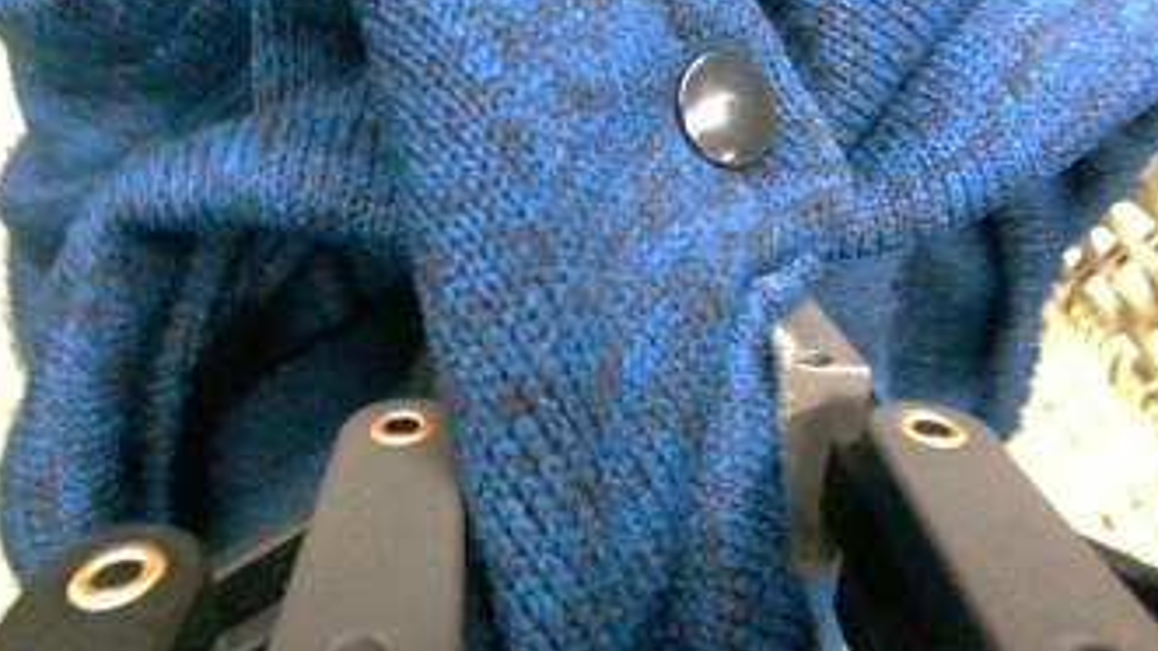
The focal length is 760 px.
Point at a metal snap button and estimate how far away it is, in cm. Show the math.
Location: (725, 96)
Edge pixels: (729, 50), (729, 166)
Size in pixels = 166 − 50 = 116 px
Real size ≈ 1.2 cm
Depth = focal length × real size ÷ size in pixels = 760 × 1.2 ÷ 116 = 7.9 cm
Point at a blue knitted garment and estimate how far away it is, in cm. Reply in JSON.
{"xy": [512, 250], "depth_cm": 6.7}
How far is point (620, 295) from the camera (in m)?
0.069
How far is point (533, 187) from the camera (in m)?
0.068
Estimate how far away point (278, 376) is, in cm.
9.9
